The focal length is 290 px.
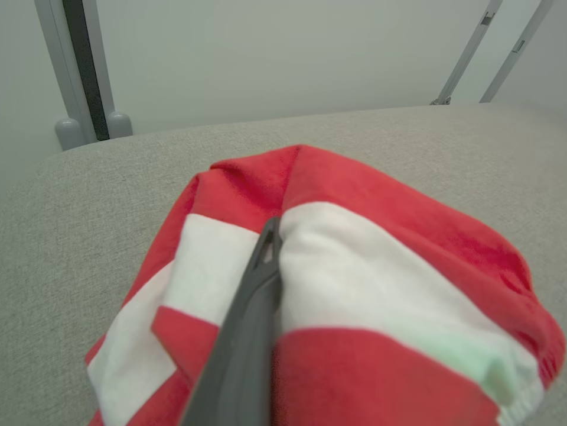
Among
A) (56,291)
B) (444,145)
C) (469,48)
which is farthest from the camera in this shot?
(469,48)

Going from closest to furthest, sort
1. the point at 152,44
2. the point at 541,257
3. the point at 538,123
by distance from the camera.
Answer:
the point at 541,257
the point at 152,44
the point at 538,123

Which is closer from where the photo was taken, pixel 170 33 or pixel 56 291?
pixel 56 291

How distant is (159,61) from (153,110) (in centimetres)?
9.2

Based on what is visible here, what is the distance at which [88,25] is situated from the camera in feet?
1.353

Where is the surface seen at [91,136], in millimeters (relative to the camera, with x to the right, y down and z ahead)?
(-354, -140, 523)

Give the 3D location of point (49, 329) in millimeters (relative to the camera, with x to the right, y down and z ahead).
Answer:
(-126, 63, 151)

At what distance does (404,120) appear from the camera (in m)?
0.415

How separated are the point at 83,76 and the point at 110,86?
41 millimetres

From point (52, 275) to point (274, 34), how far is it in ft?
1.860

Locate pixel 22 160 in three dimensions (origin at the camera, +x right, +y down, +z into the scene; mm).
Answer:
(-448, -90, 480)

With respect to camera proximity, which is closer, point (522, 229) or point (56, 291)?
point (56, 291)

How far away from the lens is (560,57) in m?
0.734

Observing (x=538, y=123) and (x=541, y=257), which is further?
(x=538, y=123)

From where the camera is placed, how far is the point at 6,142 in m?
0.450

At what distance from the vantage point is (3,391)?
134 mm

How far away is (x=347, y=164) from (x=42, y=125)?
22.26 inches

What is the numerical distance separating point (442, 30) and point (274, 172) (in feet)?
3.130

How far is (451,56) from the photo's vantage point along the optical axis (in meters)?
0.889

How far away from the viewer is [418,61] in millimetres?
830

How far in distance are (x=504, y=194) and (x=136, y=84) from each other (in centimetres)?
57.5

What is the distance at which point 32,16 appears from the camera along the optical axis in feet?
1.214

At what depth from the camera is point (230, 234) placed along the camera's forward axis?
10.2cm
